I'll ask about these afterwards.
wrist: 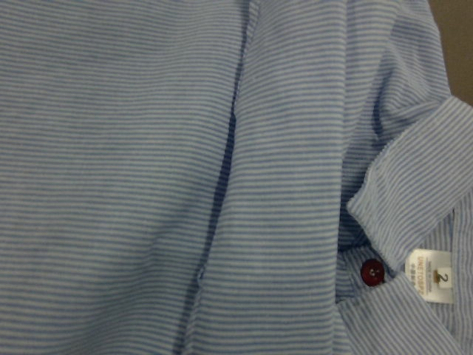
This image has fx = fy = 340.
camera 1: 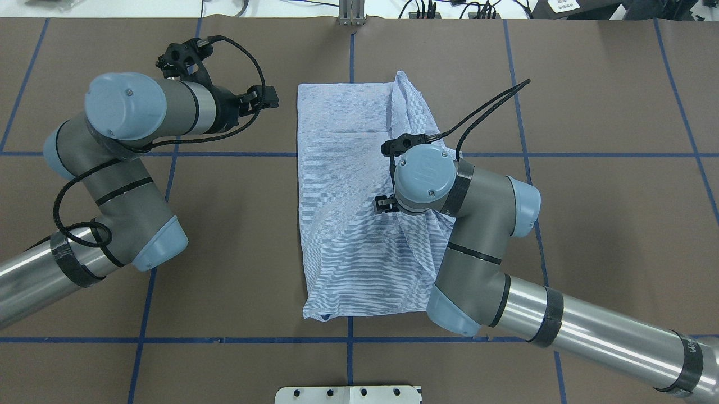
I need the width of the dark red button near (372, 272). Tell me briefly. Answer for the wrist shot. 0.012 m wide.
